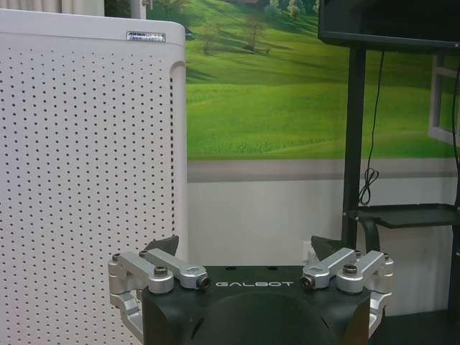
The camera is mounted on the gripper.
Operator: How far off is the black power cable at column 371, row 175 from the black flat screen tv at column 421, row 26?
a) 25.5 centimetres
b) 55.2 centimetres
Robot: b
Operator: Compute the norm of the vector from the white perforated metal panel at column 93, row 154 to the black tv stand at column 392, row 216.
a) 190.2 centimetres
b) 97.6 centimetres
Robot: b
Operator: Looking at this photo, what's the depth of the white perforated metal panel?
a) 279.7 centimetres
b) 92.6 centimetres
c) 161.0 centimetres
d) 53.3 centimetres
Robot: d
